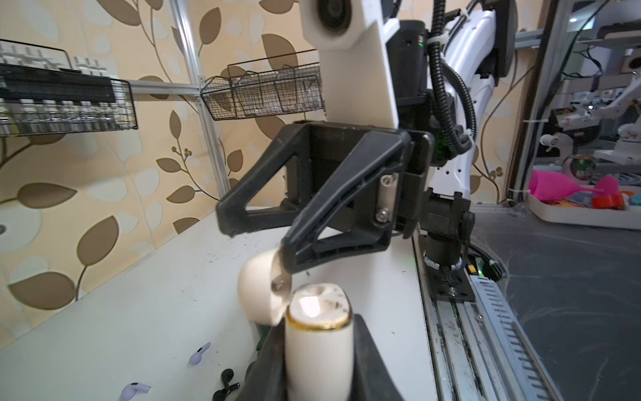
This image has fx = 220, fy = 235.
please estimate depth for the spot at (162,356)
Looks like 34.7 cm.
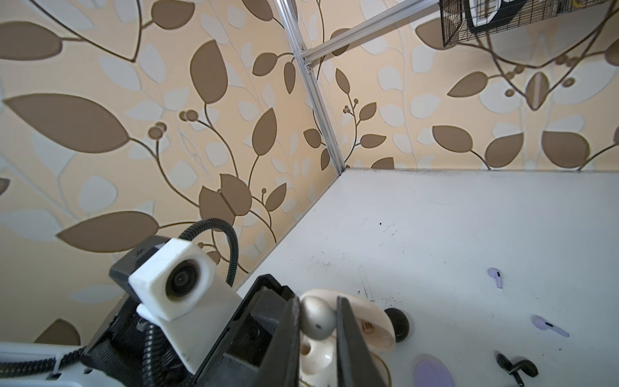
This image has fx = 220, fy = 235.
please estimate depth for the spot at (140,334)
Looks like 17.7 cm.
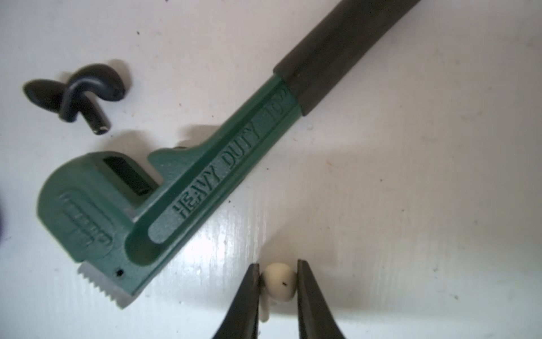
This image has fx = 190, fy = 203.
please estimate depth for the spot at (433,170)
Looks like 9.4 cm.
